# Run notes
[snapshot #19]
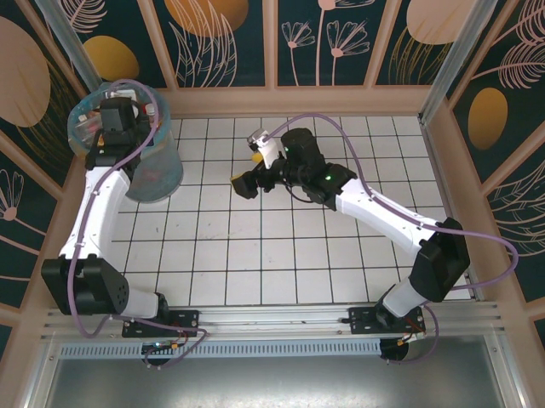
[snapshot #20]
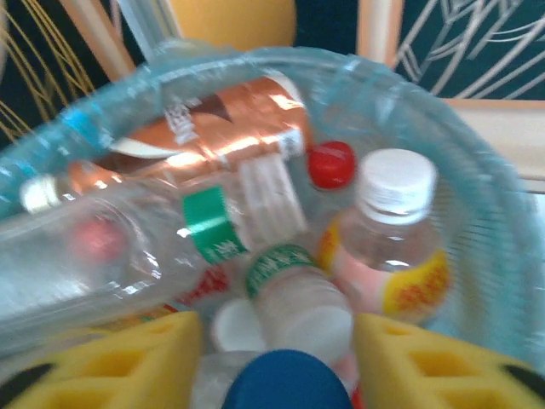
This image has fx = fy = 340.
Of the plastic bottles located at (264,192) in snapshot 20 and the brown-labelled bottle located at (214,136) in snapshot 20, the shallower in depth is the plastic bottles.
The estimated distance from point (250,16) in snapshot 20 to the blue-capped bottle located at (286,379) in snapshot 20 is 16 inches.
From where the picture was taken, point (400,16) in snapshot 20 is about 14 inches away.
